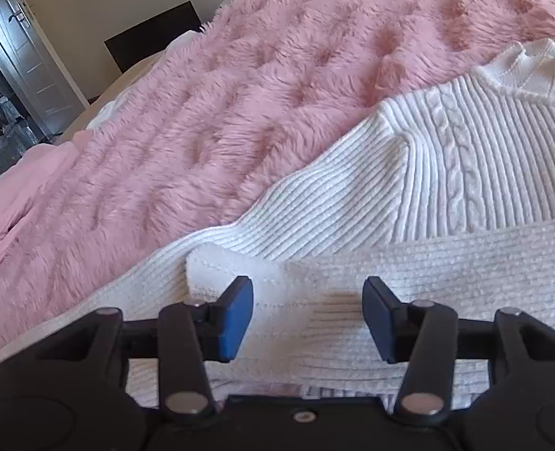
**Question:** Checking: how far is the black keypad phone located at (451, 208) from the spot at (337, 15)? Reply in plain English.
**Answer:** I can't answer that: there isn't a black keypad phone in the photo.

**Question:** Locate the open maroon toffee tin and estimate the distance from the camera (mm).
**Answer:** There isn't an open maroon toffee tin in this view.

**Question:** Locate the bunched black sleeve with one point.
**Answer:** I can't see the bunched black sleeve here.

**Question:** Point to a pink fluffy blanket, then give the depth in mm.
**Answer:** (330, 42), 359 mm

